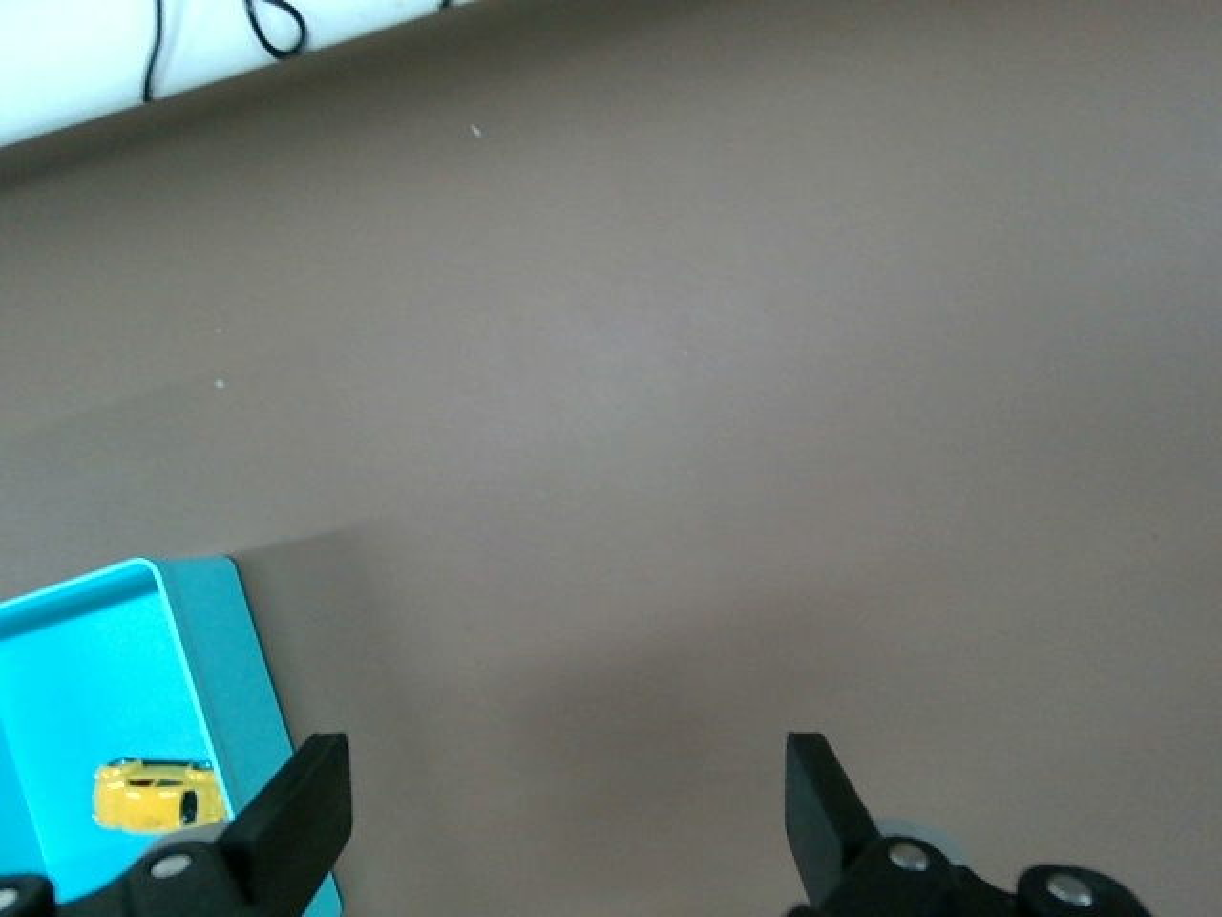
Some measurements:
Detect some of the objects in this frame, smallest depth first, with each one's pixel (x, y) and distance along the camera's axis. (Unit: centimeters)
1. yellow toy car: [136, 795], 55.8 cm
2. blue plastic bin: [132, 658], 59.3 cm

